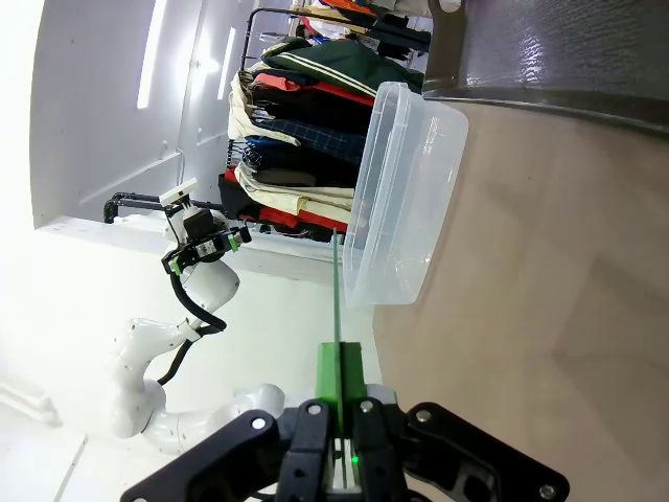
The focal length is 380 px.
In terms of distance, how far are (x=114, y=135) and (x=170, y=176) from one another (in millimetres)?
1372

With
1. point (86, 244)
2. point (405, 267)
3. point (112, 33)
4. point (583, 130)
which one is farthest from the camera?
point (112, 33)

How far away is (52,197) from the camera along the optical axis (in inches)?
71.12

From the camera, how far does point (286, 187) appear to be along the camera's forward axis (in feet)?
5.789

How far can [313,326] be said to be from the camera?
193.7 centimetres

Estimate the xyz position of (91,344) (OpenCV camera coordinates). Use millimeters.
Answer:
(-1556, 541, 2013)

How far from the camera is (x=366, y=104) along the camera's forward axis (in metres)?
1.528

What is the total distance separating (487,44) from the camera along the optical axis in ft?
1.357

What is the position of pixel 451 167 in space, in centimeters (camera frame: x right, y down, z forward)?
(15.0, -12.0, 46.7)

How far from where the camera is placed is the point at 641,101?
0.548 feet

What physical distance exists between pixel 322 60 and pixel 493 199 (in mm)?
1304

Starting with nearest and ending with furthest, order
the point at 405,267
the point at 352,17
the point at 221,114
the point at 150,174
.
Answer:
the point at 405,267
the point at 352,17
the point at 150,174
the point at 221,114

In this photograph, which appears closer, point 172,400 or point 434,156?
point 434,156

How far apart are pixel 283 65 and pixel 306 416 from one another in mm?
1654

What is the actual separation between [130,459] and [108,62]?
304.7cm

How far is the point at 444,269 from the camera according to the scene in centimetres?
48.6

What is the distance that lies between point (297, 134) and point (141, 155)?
7.070ft

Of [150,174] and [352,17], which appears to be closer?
[352,17]

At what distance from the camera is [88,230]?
1.815 metres

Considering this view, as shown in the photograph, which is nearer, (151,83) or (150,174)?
(151,83)

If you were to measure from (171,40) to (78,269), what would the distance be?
93.44 inches

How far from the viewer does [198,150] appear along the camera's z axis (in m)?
4.486

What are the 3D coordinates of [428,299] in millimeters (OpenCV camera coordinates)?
(132, 57, 529)
